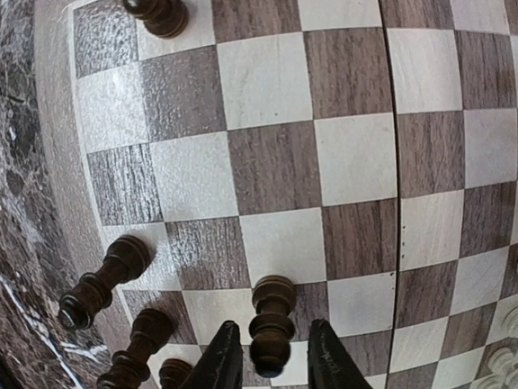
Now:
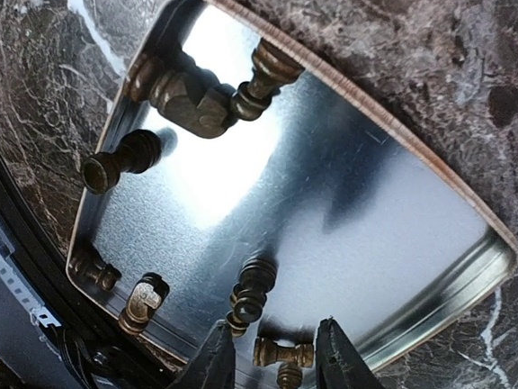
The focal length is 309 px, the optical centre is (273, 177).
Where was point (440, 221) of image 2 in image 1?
out of view
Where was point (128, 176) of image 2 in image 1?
out of view
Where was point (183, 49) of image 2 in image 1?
out of view
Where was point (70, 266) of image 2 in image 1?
out of view
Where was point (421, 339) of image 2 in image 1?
out of view
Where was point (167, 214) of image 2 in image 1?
out of view
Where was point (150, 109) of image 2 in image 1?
out of view
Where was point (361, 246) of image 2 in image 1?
out of view
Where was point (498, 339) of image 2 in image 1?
out of view
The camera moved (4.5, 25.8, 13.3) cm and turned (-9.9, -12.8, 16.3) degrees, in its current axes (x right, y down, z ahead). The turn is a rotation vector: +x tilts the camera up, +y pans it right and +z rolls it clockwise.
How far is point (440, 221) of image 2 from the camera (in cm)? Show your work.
In image 1: out of view, so can't triangulate
Depth ≈ 11.1 cm
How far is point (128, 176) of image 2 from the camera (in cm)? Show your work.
In image 1: out of view, so can't triangulate
Depth ≈ 12.6 cm
